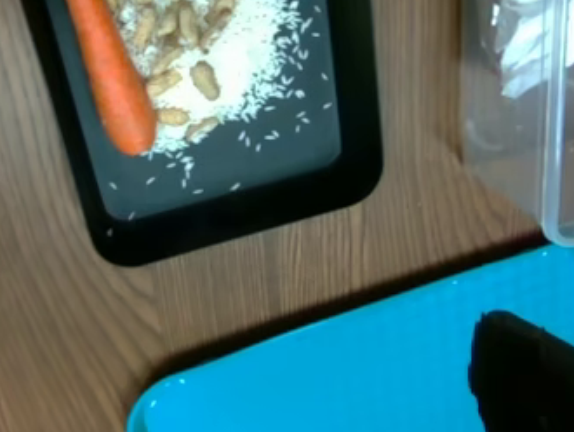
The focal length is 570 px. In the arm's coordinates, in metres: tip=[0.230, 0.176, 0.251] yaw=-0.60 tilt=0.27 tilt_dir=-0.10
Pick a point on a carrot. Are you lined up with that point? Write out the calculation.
Carrot: pixel (124, 105)
Spot straight below the gripper: (102, 59)
Offset right in the picture ≈ 0.010 m
Offset up in the picture ≈ -0.027 m
Picture right, in the arm's axes = (cos(yaw), sin(yaw)) = (cos(-0.60), sin(-0.60)) = (0.825, -0.565)
Picture up, in the arm's axes = (-sin(yaw), cos(yaw)) = (0.565, 0.825)
Move = offset right · picture right + offset up · picture up = 0.010 · (0.825, -0.565) + (-0.027) · (0.565, 0.825) = (-0.007, -0.028) m
Goal = tip + move = (0.230, 0.176) + (-0.007, -0.028) = (0.223, 0.148) m
Length of the move = √((-0.007)² + (-0.028)²) = 0.029 m
Lined up (within 0.02 m)? 0.029 ≥ 0.02, so no
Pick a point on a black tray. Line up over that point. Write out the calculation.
Black tray: pixel (251, 190)
Spot straight below the gripper: (102, 59)
Offset right in the picture ≈ 0.097 m
Offset up in the picture ≈ -0.099 m
Picture right, in the arm's axes = (cos(yaw), sin(yaw)) = (cos(-0.60), sin(-0.60)) = (0.825, -0.565)
Picture up, in the arm's axes = (-sin(yaw), cos(yaw)) = (0.565, 0.825)
Move = offset right · picture right + offset up · picture up = 0.097 · (0.825, -0.565) + (-0.099) · (0.565, 0.825) = (0.024, -0.136) m
Goal = tip + move = (0.230, 0.176) + (0.024, -0.136) = (0.254, 0.040) m
Length of the move = √(0.024² + (-0.136)²) = 0.138 m
Lined up already (within 0.02 m)? 0.138 ≥ 0.02, so no
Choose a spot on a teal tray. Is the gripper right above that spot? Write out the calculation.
Teal tray: pixel (355, 380)
Spot straight below the gripper: (102, 59)
Offset right in the picture ≈ 0.194 m
Offset up in the picture ≈ -0.279 m
Picture right, in the arm's axes = (cos(yaw), sin(yaw)) = (cos(-0.60), sin(-0.60)) = (0.825, -0.565)
Picture up, in the arm's axes = (-sin(yaw), cos(yaw)) = (0.565, 0.825)
Move = offset right · picture right + offset up · picture up = 0.194 · (0.825, -0.565) + (-0.279) · (0.565, 0.825) = (0.002, -0.340) m
Goal = tip + move = (0.230, 0.176) + (0.002, -0.340) = (0.232, -0.164) m
Length of the move = √(0.002² + (-0.340)²) = 0.340 m
Lined up (within 0.02 m)? 0.340 ≥ 0.02, so no
